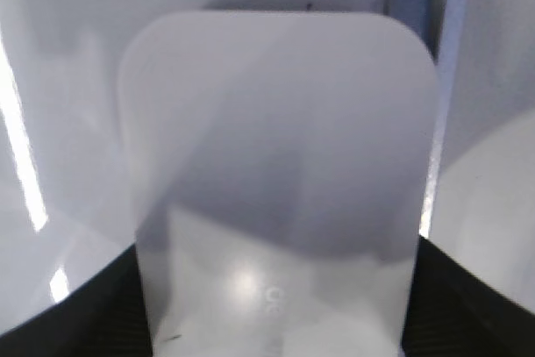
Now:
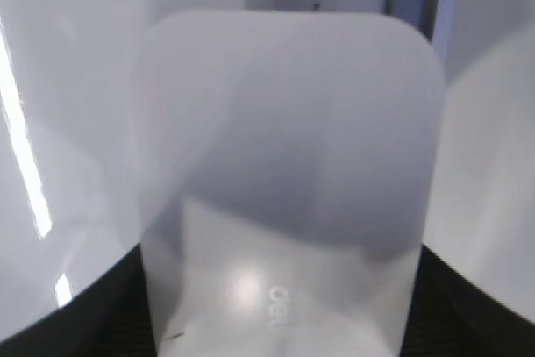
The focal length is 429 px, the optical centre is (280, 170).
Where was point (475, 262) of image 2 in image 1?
[504, 265]
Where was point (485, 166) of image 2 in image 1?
[518, 147]
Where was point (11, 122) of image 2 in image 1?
out of view
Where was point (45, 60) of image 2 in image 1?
out of view
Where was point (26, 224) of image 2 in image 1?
out of view
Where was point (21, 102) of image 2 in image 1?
out of view
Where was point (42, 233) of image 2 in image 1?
out of view
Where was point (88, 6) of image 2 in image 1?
out of view
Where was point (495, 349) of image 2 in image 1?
on the gripper
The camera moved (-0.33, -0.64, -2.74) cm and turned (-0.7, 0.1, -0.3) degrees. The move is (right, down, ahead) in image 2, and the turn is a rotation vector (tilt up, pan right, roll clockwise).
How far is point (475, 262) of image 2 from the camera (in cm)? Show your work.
Match in image 1: (504, 265)
Lens distortion: small
With the camera's turn undone = (504, 265) rotated by (0.7, -0.1, 0.3) degrees = (502, 261)
Shift in x = 502 - 475 = 27 px
Pixels from centre = 502 - 280 = 222 px
Depth = (focal length * move right - pixels from centre * move ahead) / shift = (429 * (-0.33) - 222 * (-2.74)) / 27 = (-141.57 - (-608.28)) / 27 = 466.71 / 27 = 17.3 cm
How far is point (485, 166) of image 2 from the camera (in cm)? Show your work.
Match in image 1: (518, 147)
Lens distortion: small
With the camera's turn undone = (518, 147) rotated by (0.7, -0.1, 0.3) degrees = (517, 143)
Shift in x = 517 - 485 = 32 px
Pixels from centre = 517 - 280 = 237 px
Depth = (focal length * move right - pixels from centre * move ahead) / shift = (429 * (-0.33) - 237 * (-2.74)) / 32 = (-141.57 - (-649.38)) / 32 = 507.81 / 32 = 15.9 cm
